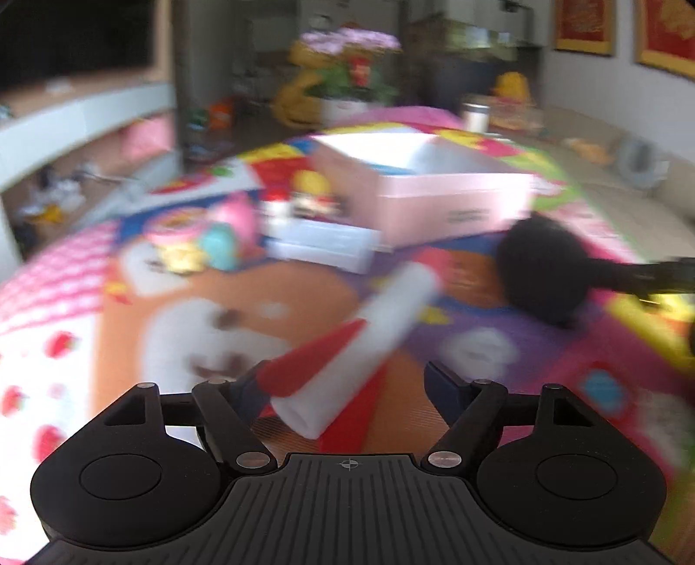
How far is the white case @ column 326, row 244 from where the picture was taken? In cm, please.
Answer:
around 25.9 cm
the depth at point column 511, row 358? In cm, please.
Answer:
around 18.7 cm
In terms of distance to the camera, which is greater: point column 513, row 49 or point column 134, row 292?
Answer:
point column 513, row 49
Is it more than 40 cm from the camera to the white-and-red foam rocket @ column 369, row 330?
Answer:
nope
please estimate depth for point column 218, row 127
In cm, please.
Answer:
around 357.6 cm
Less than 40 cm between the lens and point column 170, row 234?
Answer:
yep
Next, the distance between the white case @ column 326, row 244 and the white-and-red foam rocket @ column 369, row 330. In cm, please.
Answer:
around 11.8 cm
